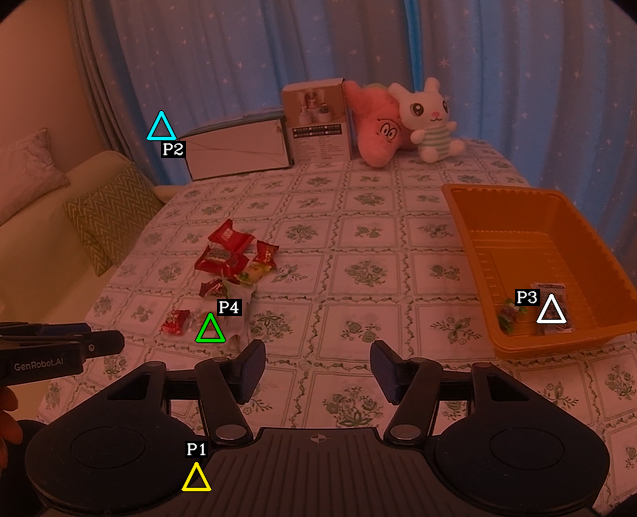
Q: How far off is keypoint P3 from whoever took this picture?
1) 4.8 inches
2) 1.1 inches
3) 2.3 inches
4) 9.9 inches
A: 4
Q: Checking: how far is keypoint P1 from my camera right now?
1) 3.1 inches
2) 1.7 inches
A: 2
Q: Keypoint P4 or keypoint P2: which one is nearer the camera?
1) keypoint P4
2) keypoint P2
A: 1
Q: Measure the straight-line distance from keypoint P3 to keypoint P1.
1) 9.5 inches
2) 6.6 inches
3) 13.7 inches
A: 3
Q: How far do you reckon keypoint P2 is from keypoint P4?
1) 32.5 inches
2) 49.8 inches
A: 2
